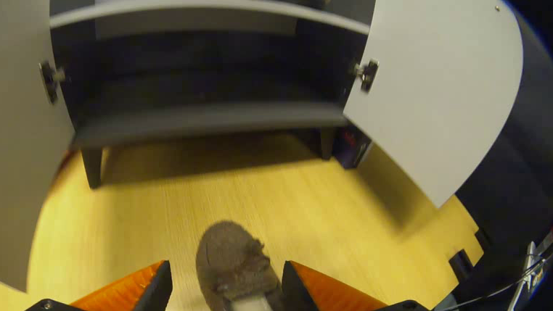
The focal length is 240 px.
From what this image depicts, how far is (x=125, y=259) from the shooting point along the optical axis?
229mm

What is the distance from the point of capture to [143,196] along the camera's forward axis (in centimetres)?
32.1

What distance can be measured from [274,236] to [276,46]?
56.2 cm

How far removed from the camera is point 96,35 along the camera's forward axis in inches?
13.76

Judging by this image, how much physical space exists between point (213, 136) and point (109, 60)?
34.2 centimetres

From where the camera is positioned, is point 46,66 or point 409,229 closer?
point 46,66

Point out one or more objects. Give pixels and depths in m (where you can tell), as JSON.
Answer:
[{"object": "brown shoe", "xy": [242, 294]}, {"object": "yellow wooden floor", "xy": [272, 189], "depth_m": 0.397}, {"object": "pale shelf", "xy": [170, 11], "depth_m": 0.409}]

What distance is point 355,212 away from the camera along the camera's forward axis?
0.391 m

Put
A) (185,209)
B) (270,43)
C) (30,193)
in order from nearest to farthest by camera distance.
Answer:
(30,193) < (185,209) < (270,43)

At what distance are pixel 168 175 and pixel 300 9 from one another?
370 mm

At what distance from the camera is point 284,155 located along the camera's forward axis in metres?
0.484

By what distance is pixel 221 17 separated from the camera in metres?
0.476

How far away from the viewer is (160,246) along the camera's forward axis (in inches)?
10.31

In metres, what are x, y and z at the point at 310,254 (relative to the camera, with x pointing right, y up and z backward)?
(0.055, -0.158, -0.306)

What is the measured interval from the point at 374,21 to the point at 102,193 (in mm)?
559

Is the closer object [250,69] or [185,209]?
[185,209]

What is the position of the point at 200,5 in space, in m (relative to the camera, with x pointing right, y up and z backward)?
(-0.078, 0.211, -0.217)

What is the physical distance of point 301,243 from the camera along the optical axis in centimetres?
31.8
